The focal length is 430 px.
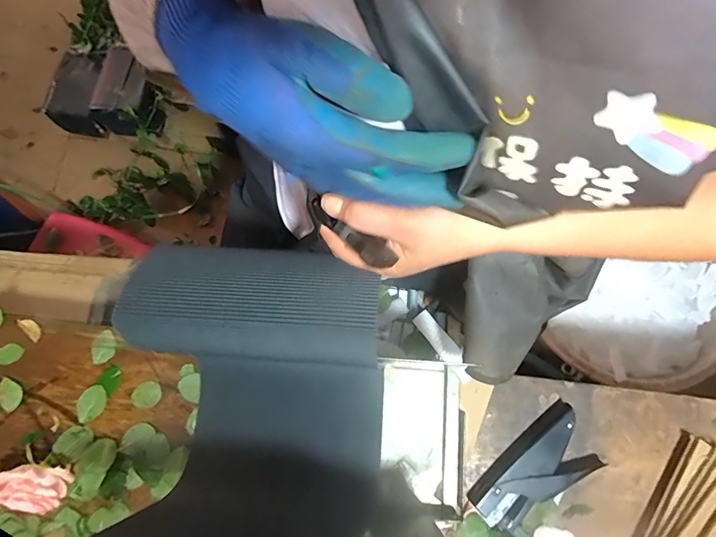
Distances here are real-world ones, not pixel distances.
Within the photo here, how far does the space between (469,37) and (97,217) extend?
1.41 m

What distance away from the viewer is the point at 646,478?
0.51 meters

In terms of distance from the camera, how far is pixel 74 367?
1.671 feet

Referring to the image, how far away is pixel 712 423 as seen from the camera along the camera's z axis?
525 mm

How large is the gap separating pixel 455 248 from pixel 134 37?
0.884ft

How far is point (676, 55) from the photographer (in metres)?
0.15

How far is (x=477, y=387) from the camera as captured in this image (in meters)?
0.52

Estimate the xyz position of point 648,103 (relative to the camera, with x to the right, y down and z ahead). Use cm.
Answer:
(11.8, -6.7, 17.2)

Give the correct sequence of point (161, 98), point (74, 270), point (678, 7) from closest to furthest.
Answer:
point (678, 7), point (74, 270), point (161, 98)

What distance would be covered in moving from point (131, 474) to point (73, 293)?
0.28 metres

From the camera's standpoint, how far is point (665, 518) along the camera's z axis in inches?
18.81

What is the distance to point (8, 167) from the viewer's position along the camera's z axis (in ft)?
4.40

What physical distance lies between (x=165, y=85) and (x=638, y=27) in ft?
3.91

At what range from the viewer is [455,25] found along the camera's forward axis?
7.50 inches

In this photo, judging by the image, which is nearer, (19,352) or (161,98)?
(19,352)

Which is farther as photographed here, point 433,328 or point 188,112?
point 188,112

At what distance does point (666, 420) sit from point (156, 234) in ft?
4.34

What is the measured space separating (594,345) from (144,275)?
944mm

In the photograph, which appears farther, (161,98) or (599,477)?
(161,98)

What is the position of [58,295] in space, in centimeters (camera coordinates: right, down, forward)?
(-42.6, 3.8, 61.4)

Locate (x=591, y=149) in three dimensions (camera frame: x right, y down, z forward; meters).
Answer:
(0.110, -0.057, 0.201)

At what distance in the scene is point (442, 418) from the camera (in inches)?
19.36

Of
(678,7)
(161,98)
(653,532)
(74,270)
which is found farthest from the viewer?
(161,98)
